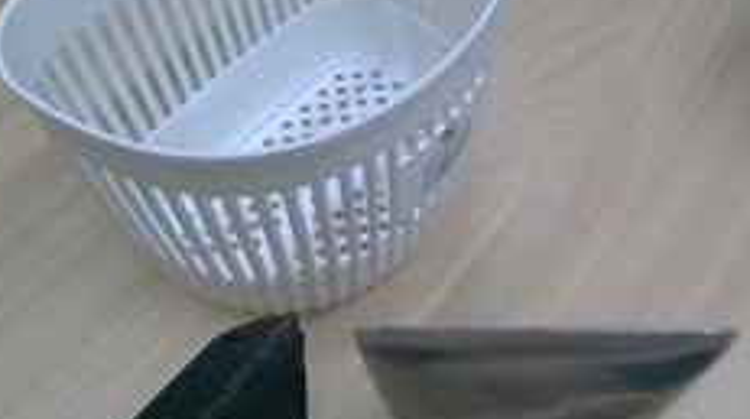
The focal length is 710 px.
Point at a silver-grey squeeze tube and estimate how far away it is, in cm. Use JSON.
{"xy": [521, 404], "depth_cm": 12.4}
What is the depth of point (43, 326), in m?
0.258
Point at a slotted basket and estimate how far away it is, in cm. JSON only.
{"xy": [248, 60], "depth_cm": 28.7}
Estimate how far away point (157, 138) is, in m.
0.265
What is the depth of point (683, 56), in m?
0.351
